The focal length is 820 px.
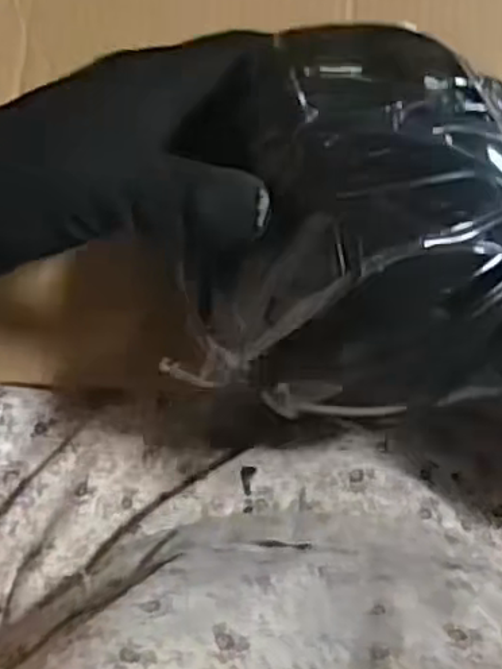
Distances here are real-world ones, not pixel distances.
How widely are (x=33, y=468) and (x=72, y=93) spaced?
0.17 meters

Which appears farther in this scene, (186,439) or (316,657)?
(186,439)

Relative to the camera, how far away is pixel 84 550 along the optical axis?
34.8cm

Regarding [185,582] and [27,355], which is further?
[27,355]

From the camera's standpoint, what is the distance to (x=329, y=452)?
362 millimetres

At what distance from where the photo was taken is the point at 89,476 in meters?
0.35

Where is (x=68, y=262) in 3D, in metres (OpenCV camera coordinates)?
(-0.081, -0.033, 0.378)

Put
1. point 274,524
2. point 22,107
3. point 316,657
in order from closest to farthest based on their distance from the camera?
point 316,657
point 22,107
point 274,524

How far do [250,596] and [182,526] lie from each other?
0.08 meters

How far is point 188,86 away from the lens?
284 millimetres

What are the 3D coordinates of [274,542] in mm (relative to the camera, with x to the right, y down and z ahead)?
(10, 79, 322)

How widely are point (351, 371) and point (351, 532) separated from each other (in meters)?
0.08

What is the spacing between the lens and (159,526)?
34.2 cm

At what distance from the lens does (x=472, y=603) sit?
277mm

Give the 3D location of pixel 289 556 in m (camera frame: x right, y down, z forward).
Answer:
(0.015, 0.081, 0.310)

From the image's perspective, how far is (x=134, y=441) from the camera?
365mm

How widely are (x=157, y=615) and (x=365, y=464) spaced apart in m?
0.13

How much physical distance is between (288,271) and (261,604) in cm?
10.5

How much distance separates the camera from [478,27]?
394 millimetres

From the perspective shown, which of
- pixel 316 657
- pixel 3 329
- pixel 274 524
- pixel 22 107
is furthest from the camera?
pixel 3 329

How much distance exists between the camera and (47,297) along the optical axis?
37.6 cm

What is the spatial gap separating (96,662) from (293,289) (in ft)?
0.38

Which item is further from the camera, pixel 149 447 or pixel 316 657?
pixel 149 447
